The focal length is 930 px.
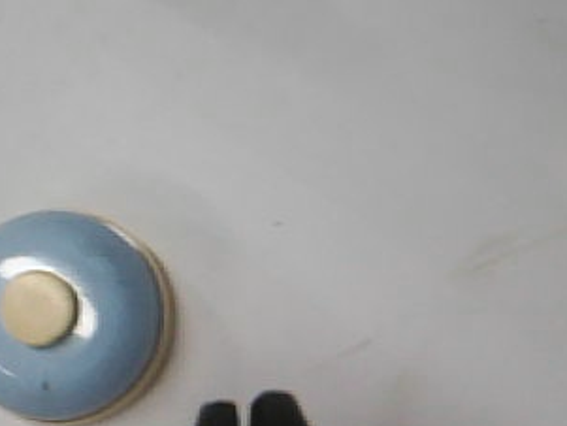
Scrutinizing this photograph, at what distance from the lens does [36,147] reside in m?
0.289

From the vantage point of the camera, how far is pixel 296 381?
277 millimetres

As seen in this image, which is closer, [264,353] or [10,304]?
[10,304]

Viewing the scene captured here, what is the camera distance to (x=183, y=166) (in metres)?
0.289

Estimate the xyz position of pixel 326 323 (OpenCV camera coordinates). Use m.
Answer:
(0.013, 0.033, 0.280)

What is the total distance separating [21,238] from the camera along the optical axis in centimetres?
24.8

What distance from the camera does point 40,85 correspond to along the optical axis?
11.59 inches

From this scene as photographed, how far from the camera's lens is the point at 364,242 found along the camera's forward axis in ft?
0.938

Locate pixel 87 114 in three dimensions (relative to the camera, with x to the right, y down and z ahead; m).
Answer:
(-0.062, -0.031, 0.292)

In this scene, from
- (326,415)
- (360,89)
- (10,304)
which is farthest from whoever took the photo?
(360,89)

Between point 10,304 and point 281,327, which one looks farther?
point 281,327

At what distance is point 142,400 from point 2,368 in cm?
4.7

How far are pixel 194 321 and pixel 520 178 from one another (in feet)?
0.360

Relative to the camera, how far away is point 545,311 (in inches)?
11.16

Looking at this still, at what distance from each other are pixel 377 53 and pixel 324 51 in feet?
0.055

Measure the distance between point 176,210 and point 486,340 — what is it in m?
0.102

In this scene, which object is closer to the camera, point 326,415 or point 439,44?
point 326,415

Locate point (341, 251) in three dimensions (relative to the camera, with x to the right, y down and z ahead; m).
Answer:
(0.018, 0.012, 0.285)

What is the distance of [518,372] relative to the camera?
11.00 inches

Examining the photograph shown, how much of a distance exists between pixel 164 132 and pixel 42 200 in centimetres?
4.4

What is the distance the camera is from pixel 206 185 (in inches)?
11.34

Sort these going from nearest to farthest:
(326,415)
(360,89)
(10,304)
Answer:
1. (10,304)
2. (326,415)
3. (360,89)

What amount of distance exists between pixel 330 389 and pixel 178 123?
3.74 inches
